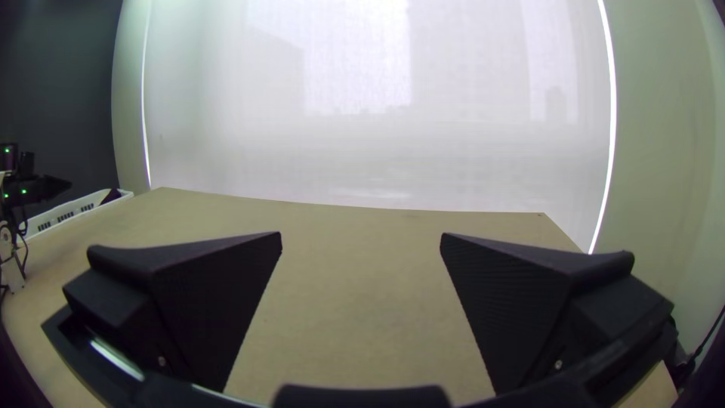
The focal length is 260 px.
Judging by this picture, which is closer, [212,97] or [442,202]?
[442,202]

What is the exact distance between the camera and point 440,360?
0.592ft

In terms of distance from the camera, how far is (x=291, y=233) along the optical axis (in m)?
0.454

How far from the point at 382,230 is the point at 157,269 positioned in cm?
43.3

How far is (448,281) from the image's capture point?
29.8 cm

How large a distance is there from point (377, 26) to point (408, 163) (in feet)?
1.216

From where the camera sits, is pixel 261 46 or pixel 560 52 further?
pixel 261 46

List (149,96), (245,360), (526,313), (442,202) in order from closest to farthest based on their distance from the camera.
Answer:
(526,313), (245,360), (442,202), (149,96)

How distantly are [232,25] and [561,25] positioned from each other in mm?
1023

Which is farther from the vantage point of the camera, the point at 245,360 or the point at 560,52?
the point at 560,52

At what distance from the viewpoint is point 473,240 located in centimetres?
8.2

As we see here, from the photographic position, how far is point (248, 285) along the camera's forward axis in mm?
77

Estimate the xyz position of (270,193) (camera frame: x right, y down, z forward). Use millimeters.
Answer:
(-292, 66, 786)

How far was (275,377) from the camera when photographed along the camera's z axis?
0.162m

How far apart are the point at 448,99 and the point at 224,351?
2.121 feet

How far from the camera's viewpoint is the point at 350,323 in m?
0.238

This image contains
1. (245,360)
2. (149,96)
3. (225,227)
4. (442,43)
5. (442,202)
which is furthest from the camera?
(149,96)

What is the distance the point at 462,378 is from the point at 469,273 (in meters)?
0.163

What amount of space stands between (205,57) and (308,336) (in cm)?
94.5

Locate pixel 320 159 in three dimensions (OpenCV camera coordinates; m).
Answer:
(-0.118, -0.039, 0.718)

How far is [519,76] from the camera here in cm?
54.2

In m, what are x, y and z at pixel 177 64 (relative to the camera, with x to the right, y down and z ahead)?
(-0.762, -0.444, 0.792)

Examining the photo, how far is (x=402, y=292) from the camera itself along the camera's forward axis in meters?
0.285
